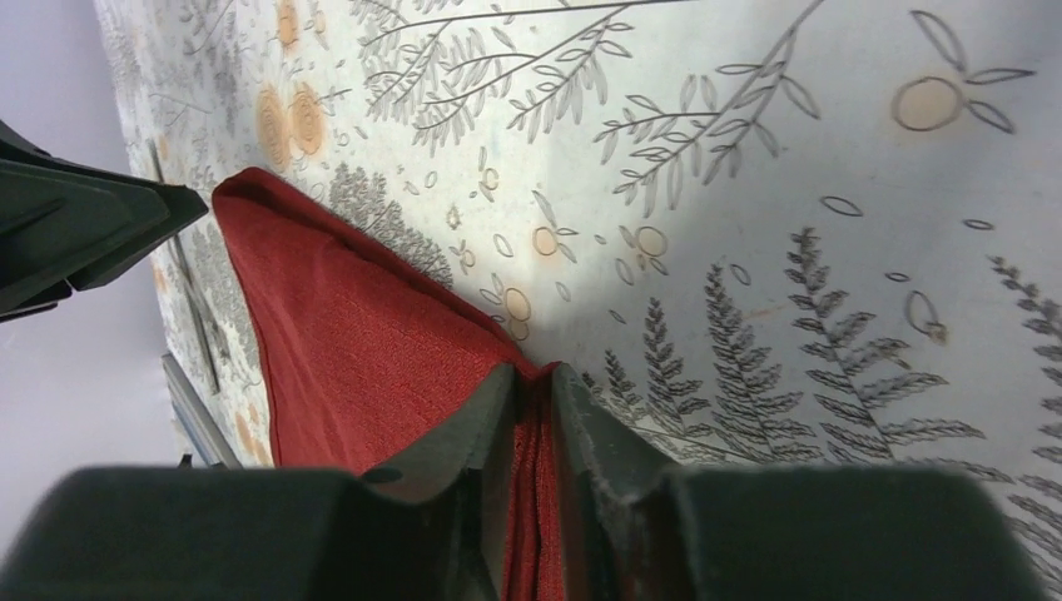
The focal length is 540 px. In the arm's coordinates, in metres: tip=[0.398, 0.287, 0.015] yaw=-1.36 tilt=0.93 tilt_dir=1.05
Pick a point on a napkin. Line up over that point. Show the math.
Napkin: pixel (363, 363)
Going straight down, the gripper lands at: (558, 362)
Offset right in the picture ≈ -0.096 m
Offset up in the picture ≈ -0.025 m
Picture right, in the arm's axes = (cos(yaw), sin(yaw)) = (cos(-1.36), sin(-1.36)) = (0.209, -0.978)
Picture up, in the arm's axes = (-sin(yaw), cos(yaw)) = (0.978, 0.209)
Move = offset right × picture right + offset up × picture up = -0.096 × (0.209, -0.978) + (-0.025) × (0.978, 0.209) = (-0.045, 0.089) m
Goal = tip + move = (0.398, 0.287) + (-0.045, 0.089) = (0.353, 0.376) m
Length of the move = √((-0.045)² + 0.089²) = 0.100 m
Lined up before moving (within 0.02 m)? 0.100 ≥ 0.02, so no
